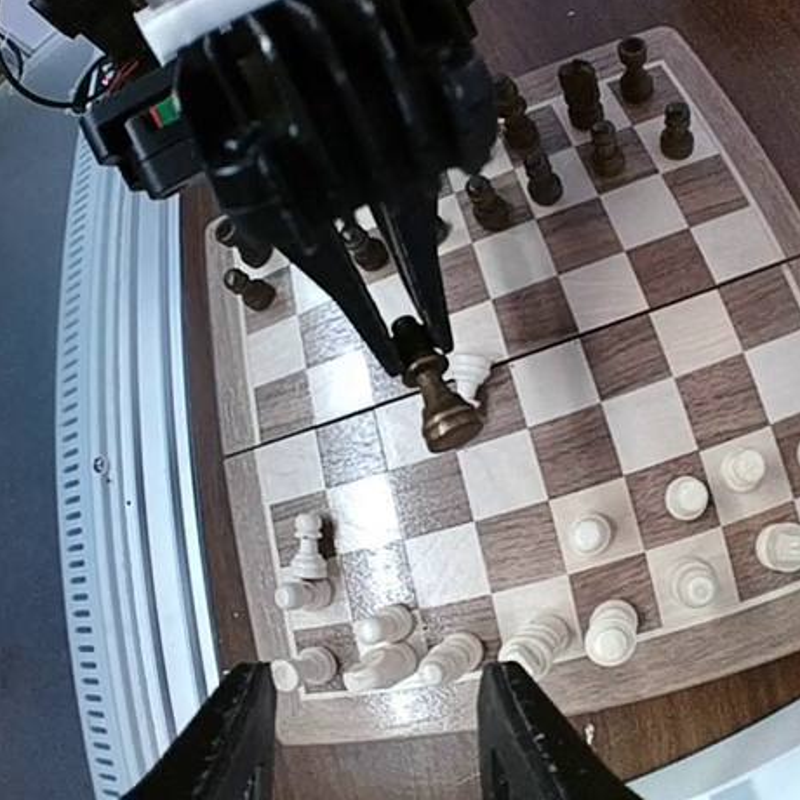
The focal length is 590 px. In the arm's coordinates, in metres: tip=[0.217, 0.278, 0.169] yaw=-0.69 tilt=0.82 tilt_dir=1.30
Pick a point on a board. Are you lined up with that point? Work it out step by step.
Board: pixel (661, 320)
Spot straight below the gripper: (518, 620)
Error right in the picture ≈ 0.068 m
Error up in the picture ≈ 0.109 m
Picture right, in the arm's axes = (cos(yaw), sin(yaw)) = (cos(-0.69), sin(-0.69)) = (0.771, -0.637)
Picture up, in the arm's axes = (-sin(yaw), cos(yaw)) = (0.637, 0.771)
Move = error right × picture right + error up × picture up = 0.068 × (0.771, -0.637) + 0.109 × (0.637, 0.771) = (0.122, 0.041) m
Target = tip + move = (0.217, 0.278) + (0.122, 0.041) = (0.339, 0.319) m
Length of the move = √(0.122² + 0.041²) = 0.129 m
Lined up (within 0.02 m)? 0.129 ≥ 0.02, so no
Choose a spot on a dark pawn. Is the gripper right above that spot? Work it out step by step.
Dark pawn: pixel (677, 140)
Spot straight below the gripper: (518, 620)
Error right in the picture ≈ 0.093 m
Error up in the picture ≈ 0.186 m
Picture right, in the arm's axes = (cos(yaw), sin(yaw)) = (cos(-0.69), sin(-0.69)) = (0.771, -0.637)
Picture up, in the arm's axes = (-sin(yaw), cos(yaw)) = (0.637, 0.771)
Move = error right × picture right + error up × picture up = 0.093 × (0.771, -0.637) + 0.186 × (0.637, 0.771) = (0.190, 0.084) m
Target = tip + move = (0.217, 0.278) + (0.190, 0.084) = (0.407, 0.362) m
Length of the move = √(0.190² + 0.084²) = 0.208 m
Lined up (within 0.02 m)? 0.208 ≥ 0.02, so no
